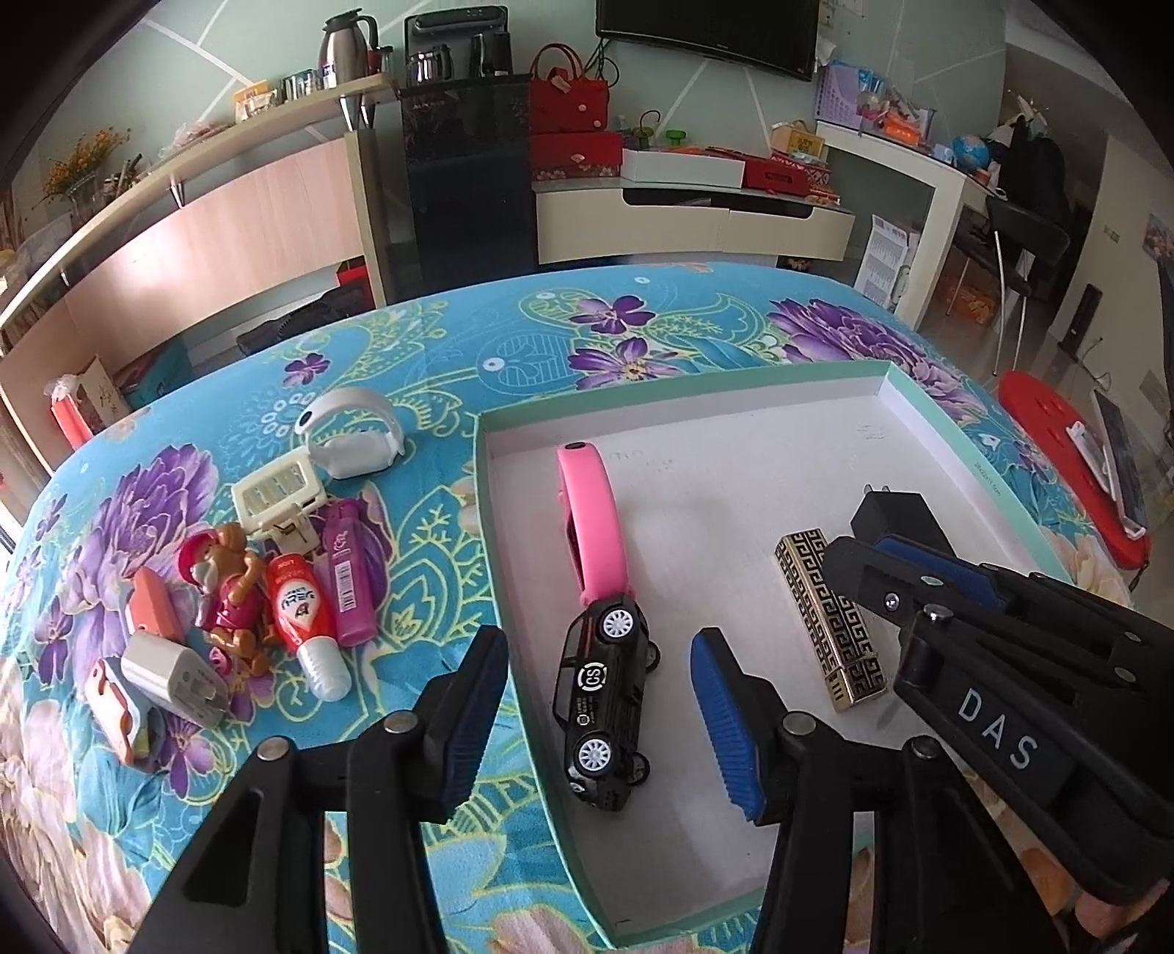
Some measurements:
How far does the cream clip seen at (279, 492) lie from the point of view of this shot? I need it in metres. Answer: 0.194 metres
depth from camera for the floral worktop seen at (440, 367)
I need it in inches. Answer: 11.2 inches
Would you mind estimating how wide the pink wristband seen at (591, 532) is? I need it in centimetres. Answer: 1.7 centimetres
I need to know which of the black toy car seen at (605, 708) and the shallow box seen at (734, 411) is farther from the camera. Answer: The shallow box
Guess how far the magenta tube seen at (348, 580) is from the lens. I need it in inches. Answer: 7.1 inches
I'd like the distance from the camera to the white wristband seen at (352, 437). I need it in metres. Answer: 0.232 metres
